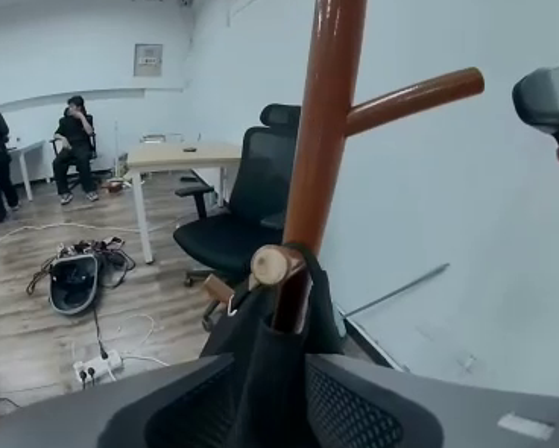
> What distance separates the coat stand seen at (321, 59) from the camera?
About 0.124 m
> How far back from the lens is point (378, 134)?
About 0.982 m
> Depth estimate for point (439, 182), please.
About 0.782 m
